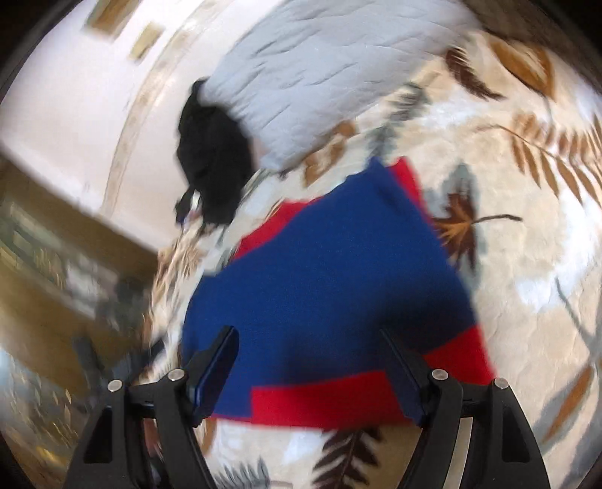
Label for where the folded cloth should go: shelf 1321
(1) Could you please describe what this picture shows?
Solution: A blue and red cloth lies on a leaf-patterned bedspread in front of two black gripper fingers, with a pale grey pillow and a bunched-up black item behind it.
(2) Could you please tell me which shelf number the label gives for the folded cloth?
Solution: Shelf 1321.
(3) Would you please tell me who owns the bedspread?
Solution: I'm sorry, but the photo can't tell me who owns the bedspread.
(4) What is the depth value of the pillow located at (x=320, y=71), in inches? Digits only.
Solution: 11.4
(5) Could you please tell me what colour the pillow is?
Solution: The pillow is pale grey.
